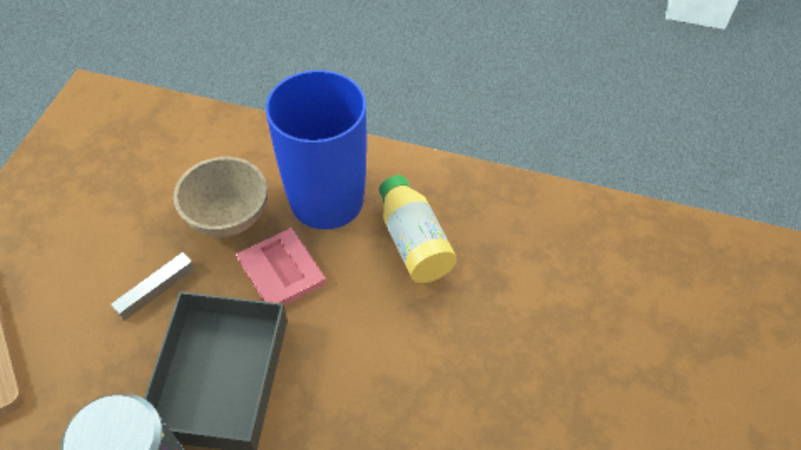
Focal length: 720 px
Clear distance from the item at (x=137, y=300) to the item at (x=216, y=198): 24 mm
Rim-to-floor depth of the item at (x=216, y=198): 35 mm
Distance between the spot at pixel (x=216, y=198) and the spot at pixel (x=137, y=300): 134 mm
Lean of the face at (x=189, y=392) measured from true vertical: 90°
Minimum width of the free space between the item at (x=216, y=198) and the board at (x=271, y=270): 16 mm
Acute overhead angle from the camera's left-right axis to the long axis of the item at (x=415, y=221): 68°
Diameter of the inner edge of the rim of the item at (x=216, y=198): 80 mm
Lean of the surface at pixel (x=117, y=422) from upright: 90°
